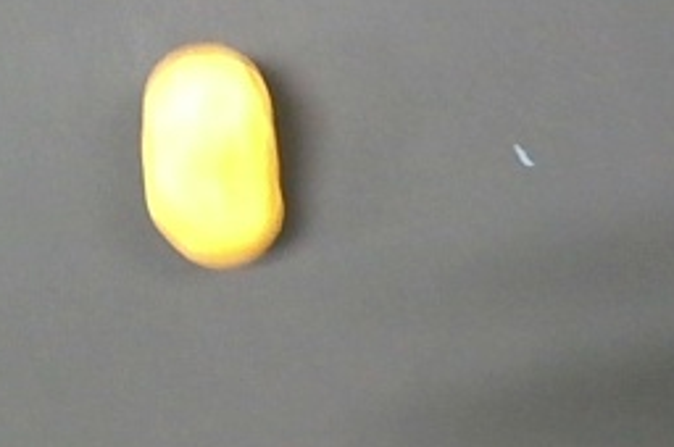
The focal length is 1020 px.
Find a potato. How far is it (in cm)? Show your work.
Pixel: (211, 153)
Edge pixels: (200, 43), (222, 268)
Size in pixels = √((222 - 200)² + (268 - 43)²) = 226 px
Actual size ≈ 9.6 cm
Depth = focal length · actual size / size in pixels = 1020 · 9.6 / 226 = 43.3 cm
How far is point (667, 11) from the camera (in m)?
0.456
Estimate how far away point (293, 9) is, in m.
0.460
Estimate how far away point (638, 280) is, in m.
0.475
